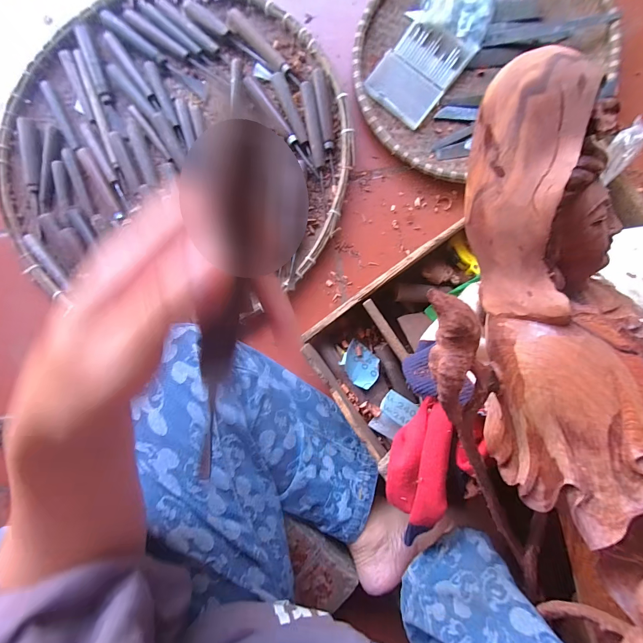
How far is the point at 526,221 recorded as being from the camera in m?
0.175

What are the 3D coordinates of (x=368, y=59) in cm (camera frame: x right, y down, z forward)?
(6.7, -37.9, 46.5)

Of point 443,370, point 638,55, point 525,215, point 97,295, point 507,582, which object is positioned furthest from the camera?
point 638,55

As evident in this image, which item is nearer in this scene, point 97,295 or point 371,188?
point 97,295

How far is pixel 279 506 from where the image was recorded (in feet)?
1.293

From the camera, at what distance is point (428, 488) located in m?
0.310

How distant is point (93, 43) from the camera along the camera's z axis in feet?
1.559

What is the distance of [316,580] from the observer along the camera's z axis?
412 millimetres

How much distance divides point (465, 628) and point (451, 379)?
0.846ft

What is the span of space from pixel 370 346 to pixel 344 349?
3.6cm

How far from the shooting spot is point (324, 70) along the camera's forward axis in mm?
449

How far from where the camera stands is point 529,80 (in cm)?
16.0

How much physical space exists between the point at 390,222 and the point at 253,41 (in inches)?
12.92

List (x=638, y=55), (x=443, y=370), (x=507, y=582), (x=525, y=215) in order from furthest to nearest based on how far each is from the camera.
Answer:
(x=638, y=55) > (x=507, y=582) > (x=443, y=370) > (x=525, y=215)

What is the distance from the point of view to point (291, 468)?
38.5 cm

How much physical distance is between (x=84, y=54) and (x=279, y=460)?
636mm

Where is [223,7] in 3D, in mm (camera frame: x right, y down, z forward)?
(-142, -453, 464)

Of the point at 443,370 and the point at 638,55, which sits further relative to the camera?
the point at 638,55

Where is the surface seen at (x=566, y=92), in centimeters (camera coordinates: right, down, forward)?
(11.8, -11.0, 15.5)

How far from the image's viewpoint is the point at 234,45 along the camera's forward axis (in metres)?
0.470

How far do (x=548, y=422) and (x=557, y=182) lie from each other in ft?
0.437

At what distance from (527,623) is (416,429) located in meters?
0.164

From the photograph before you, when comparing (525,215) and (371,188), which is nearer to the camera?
(525,215)
